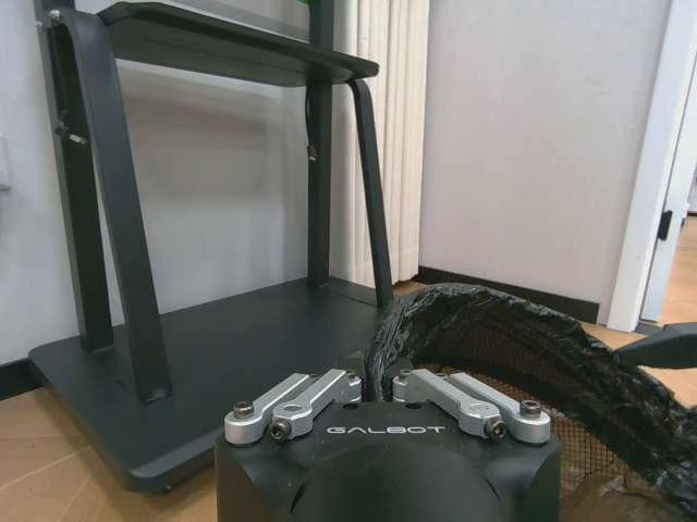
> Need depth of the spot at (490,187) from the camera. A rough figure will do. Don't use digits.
Forty-nine inches.
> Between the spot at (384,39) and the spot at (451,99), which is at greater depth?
The spot at (451,99).
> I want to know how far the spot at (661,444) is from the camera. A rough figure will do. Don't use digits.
Ten inches.
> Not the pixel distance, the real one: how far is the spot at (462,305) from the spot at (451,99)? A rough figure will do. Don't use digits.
Forty-five inches.
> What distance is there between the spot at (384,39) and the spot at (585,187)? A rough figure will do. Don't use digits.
Twenty-five inches.
